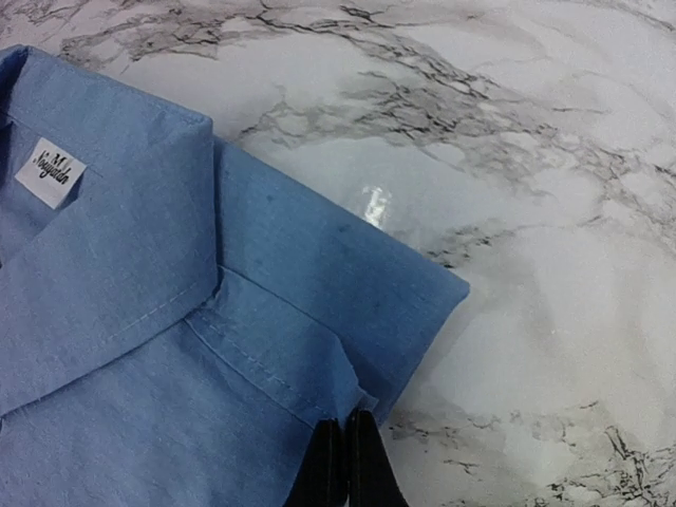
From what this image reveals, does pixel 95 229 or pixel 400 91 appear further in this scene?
pixel 400 91

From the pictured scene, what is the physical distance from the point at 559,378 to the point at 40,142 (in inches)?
9.10

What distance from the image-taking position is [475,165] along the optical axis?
0.379 ft

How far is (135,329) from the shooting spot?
0.345 ft

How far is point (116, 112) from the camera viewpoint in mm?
121

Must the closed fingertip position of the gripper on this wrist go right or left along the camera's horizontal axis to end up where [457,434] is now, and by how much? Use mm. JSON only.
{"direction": "right", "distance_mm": 41}

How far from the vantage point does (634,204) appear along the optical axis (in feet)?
0.352

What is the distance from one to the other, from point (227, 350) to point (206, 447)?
0.110 feet

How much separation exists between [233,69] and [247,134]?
3.2 centimetres

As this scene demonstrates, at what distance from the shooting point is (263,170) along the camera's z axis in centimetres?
11.1

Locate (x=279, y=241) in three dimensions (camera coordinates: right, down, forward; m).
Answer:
(-0.015, -0.003, 0.109)

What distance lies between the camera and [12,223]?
11.9 centimetres

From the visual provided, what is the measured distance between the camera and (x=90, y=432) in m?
0.102

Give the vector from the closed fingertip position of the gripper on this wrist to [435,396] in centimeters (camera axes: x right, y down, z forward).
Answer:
(3.3, -0.5, 1.3)

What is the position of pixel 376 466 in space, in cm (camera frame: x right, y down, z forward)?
(1.0, 4.6, 6.8)

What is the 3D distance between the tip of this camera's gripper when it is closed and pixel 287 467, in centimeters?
2.2

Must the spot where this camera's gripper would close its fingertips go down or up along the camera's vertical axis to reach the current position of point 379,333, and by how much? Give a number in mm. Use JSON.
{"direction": "up", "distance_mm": 28}

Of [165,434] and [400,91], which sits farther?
[400,91]

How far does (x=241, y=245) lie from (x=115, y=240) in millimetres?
41

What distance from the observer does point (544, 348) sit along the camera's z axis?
105 mm

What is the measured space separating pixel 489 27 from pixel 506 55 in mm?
15

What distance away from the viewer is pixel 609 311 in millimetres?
103

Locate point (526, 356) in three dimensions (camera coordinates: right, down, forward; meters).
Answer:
(0.065, 0.035, 0.105)
